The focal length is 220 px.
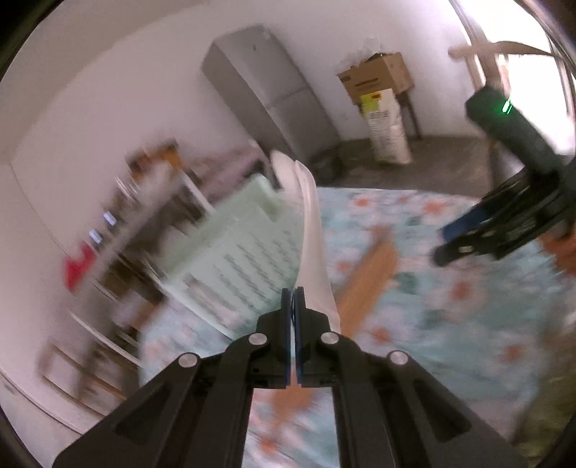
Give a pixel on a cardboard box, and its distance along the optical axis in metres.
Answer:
(378, 76), 1.064 metres

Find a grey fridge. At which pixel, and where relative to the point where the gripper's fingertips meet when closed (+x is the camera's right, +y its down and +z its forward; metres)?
(274, 90), offset (-0.125, -1.418, 1.543)

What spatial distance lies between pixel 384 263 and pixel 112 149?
2454mm

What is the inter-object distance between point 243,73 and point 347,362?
2.124 meters

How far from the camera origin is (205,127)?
6.492 ft

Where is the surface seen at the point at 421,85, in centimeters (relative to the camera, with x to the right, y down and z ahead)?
(95.7, -113.0, 107.0)

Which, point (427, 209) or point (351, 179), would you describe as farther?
point (351, 179)

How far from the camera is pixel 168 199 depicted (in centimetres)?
174.6

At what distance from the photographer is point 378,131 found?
4.083 ft

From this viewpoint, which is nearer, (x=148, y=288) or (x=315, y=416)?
(x=315, y=416)

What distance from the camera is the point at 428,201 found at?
10.67 inches

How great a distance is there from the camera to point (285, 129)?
1.826 meters

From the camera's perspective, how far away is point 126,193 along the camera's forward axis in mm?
1212

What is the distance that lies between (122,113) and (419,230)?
257.0 cm

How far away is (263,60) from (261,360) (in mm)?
2268

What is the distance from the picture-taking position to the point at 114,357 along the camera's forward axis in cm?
113.0

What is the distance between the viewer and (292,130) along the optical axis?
1865 millimetres

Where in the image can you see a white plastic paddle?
[312, 230]

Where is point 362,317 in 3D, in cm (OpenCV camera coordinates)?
(7.7, 7.7, 20.9)
